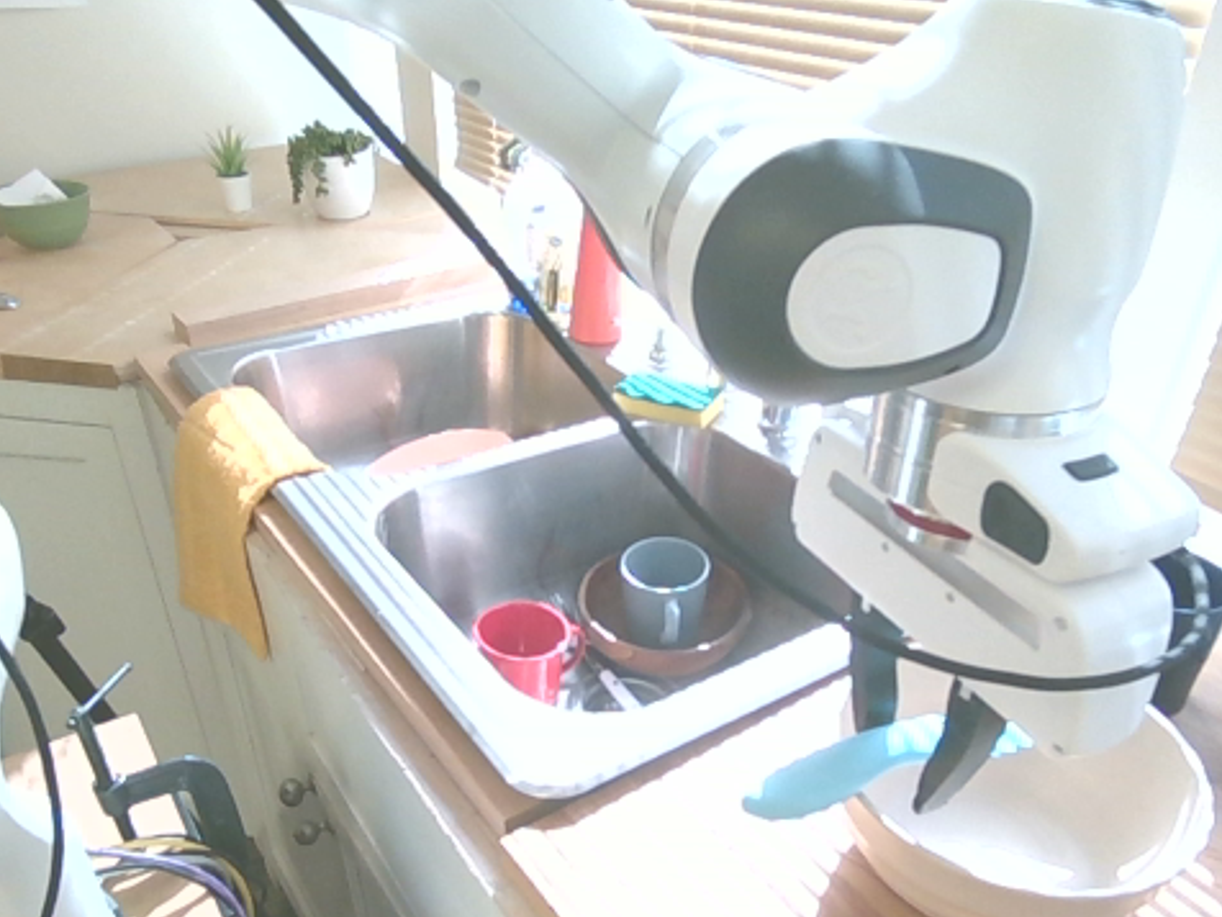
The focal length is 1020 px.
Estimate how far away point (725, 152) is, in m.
0.322
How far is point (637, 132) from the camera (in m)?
0.389
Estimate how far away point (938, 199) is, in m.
0.302
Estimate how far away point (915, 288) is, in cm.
31.5
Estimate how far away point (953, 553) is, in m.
0.422
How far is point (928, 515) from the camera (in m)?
0.414
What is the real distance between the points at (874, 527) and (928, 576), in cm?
4.1
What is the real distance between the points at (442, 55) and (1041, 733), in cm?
33.6
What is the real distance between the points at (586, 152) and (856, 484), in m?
0.192
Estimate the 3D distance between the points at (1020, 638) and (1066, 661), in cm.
2.9
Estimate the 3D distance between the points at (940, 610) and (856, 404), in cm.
11.2
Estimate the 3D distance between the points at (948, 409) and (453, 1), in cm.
22.5
